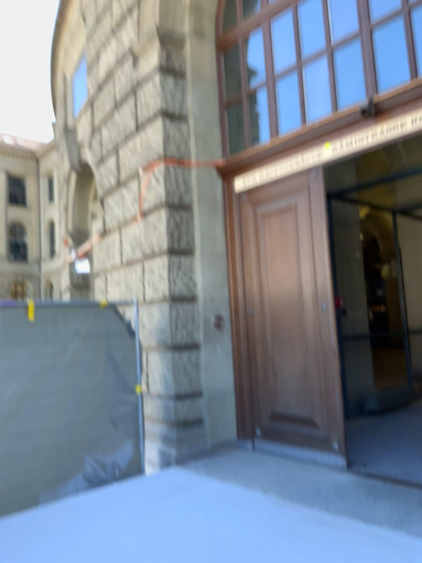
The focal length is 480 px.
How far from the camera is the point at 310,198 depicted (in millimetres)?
4617

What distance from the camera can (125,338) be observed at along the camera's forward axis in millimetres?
4914

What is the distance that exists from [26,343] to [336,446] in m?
2.96

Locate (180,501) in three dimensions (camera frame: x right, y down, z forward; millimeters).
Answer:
(-249, 1744, 3748)

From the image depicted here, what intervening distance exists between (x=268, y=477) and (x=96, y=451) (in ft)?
5.77

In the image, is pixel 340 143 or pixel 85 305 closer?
pixel 340 143

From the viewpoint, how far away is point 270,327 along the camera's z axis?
16.3 ft

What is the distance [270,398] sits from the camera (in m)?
4.95

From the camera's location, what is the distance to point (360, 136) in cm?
417

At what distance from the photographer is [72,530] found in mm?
3365

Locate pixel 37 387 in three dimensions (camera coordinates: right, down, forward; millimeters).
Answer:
(-1599, 981, 4359)

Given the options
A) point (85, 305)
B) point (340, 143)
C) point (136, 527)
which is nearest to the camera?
point (136, 527)

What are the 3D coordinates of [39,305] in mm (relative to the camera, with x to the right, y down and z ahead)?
(-1569, 235, 4332)

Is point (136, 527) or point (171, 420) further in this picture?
point (171, 420)

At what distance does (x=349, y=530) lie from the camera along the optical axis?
9.96 feet

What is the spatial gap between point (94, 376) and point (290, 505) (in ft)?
7.44

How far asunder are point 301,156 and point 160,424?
10.1 feet

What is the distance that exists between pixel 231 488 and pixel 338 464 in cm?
105

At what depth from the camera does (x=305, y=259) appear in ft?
15.3

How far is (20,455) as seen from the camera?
169 inches

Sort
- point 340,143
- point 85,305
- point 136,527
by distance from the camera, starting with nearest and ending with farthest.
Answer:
point 136,527
point 340,143
point 85,305

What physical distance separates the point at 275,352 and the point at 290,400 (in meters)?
0.50
